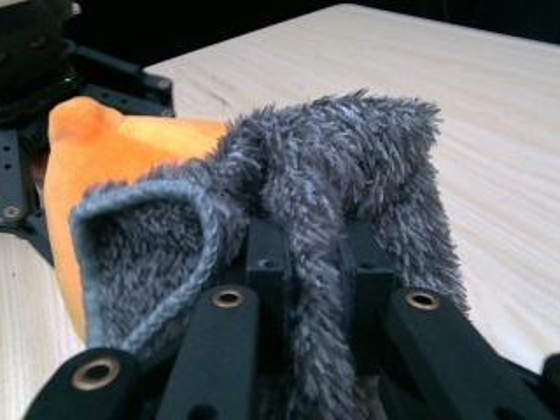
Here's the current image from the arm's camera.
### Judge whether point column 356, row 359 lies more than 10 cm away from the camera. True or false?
False

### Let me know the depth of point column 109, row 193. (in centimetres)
About 8.8 cm

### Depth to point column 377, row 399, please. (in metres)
About 0.080 m

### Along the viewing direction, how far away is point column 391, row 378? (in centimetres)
About 7.0 cm

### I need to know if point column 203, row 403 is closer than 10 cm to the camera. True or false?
True

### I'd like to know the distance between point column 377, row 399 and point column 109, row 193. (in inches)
About 2.9 in

